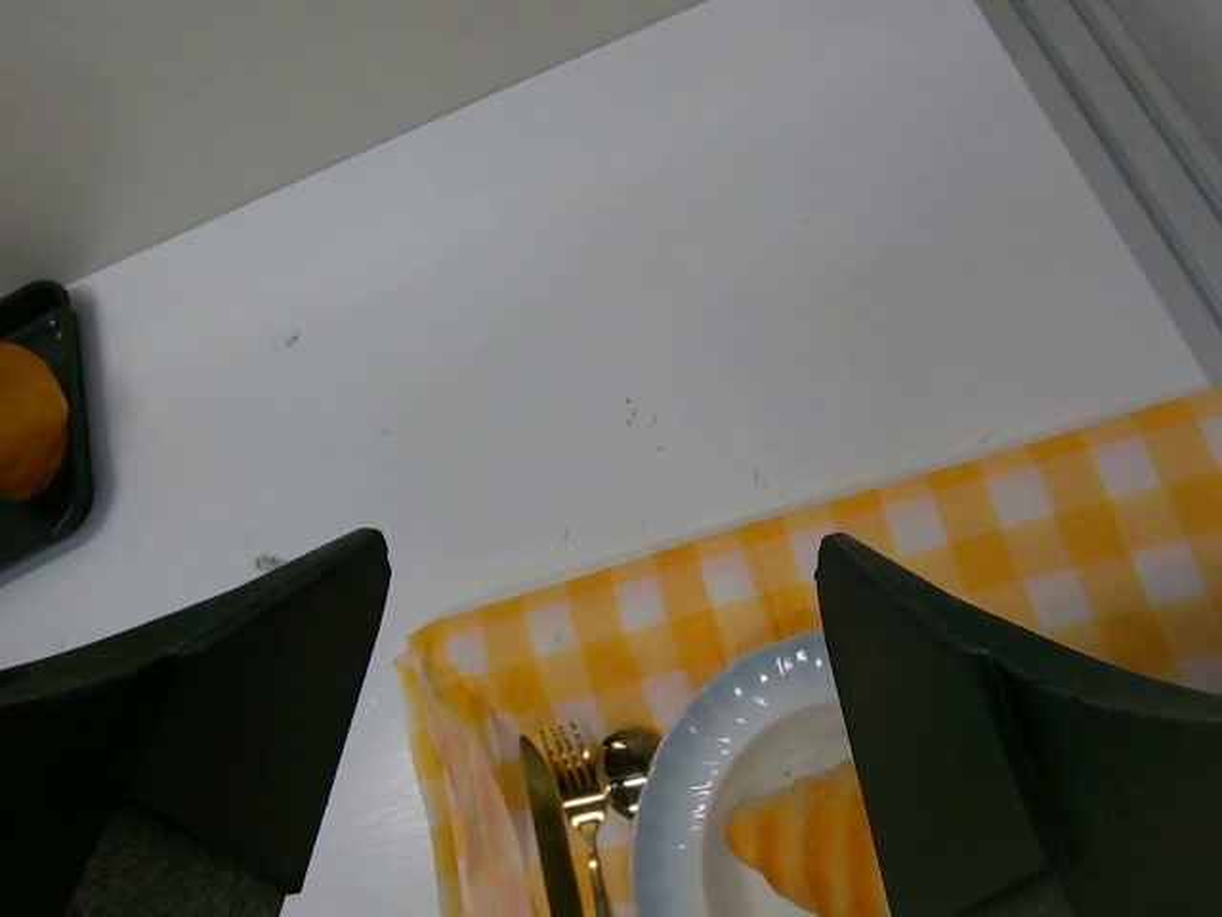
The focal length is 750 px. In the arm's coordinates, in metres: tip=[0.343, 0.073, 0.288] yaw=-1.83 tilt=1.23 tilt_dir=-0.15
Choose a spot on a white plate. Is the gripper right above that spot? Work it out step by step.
White plate: pixel (760, 726)
Spot straight below the gripper: (763, 650)
Gap right in the picture ≈ -0.003 m
Gap up in the picture ≈ -0.034 m
Picture right, in the arm's axes = (cos(yaw), sin(yaw)) = (cos(-1.83), sin(-1.83)) = (-0.256, -0.967)
Picture up, in the arm's axes = (-sin(yaw), cos(yaw)) = (0.967, -0.256)
Move = gap right × picture right + gap up × picture up = -0.003 × (-0.256, -0.967) + (-0.034) × (0.967, -0.256) = (-0.032, 0.012) m
New position = tip + move = (0.343, 0.073) + (-0.032, 0.012) = (0.311, 0.085) m
Distance to move = √((-0.032)² + 0.012²) = 0.034 m
Lined up (within 0.02 m)? 0.034 ≥ 0.02, so no
